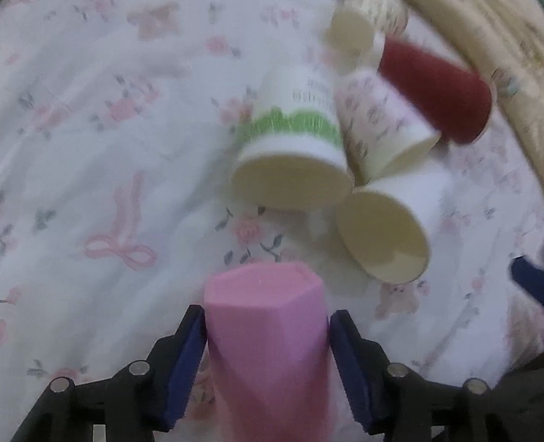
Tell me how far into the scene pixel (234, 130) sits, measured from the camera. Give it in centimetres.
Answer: 19.8 centimetres
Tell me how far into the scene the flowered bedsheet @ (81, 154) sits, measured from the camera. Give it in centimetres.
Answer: 16.4 centimetres
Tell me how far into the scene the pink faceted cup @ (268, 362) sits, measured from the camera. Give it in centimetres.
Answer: 9.8 centimetres
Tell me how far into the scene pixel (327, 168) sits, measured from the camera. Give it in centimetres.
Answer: 14.5 centimetres
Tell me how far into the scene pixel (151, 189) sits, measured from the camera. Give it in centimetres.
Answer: 17.5 centimetres
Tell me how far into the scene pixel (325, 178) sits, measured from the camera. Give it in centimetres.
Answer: 15.5 centimetres
